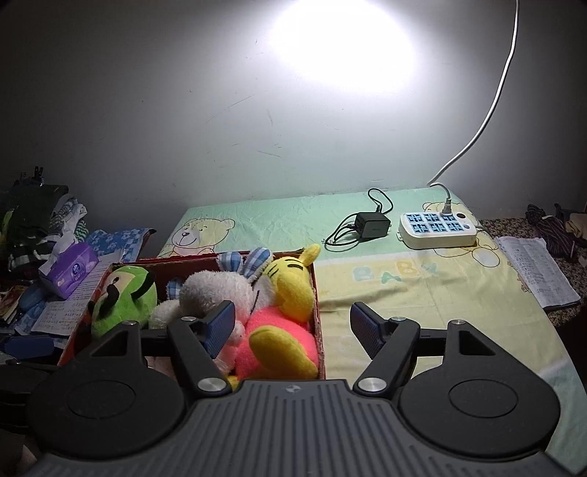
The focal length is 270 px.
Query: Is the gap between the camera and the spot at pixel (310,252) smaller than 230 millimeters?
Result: No.
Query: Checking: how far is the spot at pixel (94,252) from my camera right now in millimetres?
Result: 566 millimeters.
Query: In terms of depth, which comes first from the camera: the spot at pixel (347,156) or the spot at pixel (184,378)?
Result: The spot at pixel (184,378).
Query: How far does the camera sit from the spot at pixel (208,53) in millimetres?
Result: 512 millimeters.
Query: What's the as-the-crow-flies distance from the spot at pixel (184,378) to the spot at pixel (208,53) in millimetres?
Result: 673 millimeters.
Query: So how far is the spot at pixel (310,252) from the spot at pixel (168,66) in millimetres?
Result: 589 millimeters.
